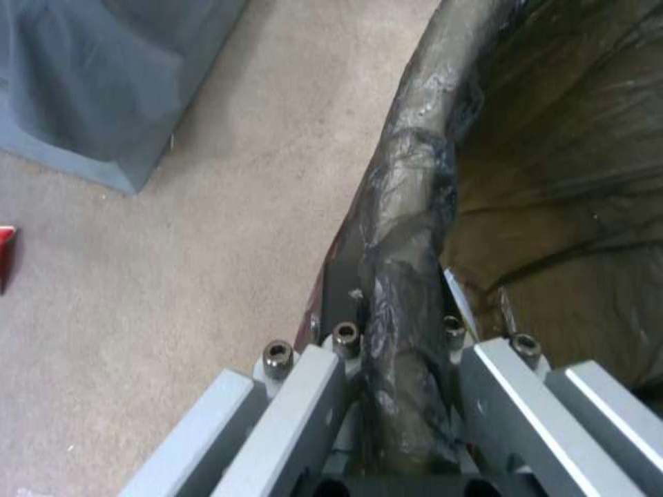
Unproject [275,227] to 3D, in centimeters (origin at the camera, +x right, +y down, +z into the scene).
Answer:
(-8.8, -3.2, 54.9)

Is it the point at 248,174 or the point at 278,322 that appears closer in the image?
the point at 278,322

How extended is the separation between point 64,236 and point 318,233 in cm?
41.8

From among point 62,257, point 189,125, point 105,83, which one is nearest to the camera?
point 105,83

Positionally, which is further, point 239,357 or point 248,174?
point 248,174

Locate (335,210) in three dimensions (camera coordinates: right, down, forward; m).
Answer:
(0.007, -0.052, 0.555)

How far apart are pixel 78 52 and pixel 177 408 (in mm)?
337

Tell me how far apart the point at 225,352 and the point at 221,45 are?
1.603 feet

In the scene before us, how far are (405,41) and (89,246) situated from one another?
0.648 m

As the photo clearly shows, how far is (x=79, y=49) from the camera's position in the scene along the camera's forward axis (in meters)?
0.370

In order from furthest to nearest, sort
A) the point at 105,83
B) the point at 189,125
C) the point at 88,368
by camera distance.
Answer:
the point at 189,125
the point at 88,368
the point at 105,83

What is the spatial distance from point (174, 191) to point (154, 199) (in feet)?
0.112

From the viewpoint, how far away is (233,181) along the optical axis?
584mm

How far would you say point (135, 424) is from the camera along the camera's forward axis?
1.451 ft

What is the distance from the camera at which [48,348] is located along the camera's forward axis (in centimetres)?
48.7

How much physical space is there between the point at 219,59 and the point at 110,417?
533 mm

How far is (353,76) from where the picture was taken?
0.666 m

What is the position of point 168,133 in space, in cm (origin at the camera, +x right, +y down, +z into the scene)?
(-29.0, -16.1, 60.5)

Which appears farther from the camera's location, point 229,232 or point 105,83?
point 229,232

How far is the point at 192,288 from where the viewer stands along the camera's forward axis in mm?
514

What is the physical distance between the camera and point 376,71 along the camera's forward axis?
668 mm

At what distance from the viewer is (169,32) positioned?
480mm

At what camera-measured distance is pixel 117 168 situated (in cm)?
53.1
